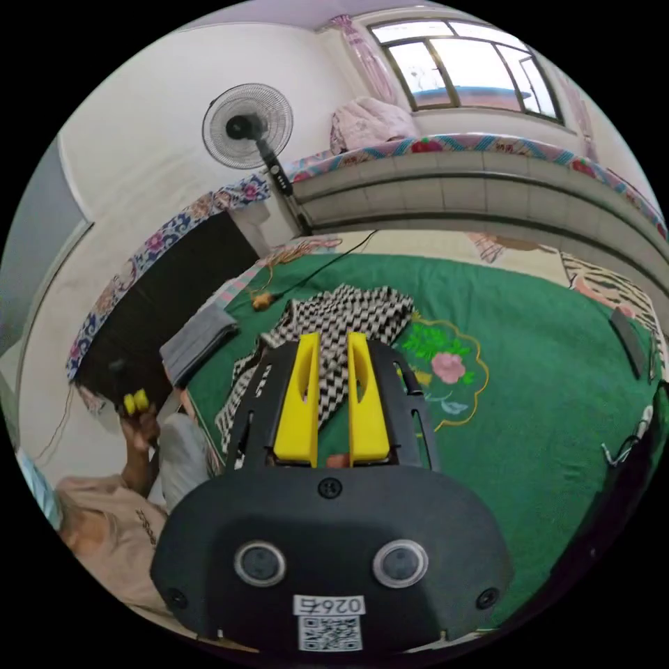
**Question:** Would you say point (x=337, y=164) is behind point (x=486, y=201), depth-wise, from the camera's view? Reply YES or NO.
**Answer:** YES

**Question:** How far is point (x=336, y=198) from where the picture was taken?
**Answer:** Approximately 1140 millimeters

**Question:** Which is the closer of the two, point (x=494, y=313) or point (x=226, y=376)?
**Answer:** Point (x=494, y=313)

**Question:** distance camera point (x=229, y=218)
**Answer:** Approximately 1002 millimeters

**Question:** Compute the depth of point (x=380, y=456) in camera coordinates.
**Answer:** Approximately 60 millimeters

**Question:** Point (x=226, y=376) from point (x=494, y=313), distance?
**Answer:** Approximately 715 millimeters

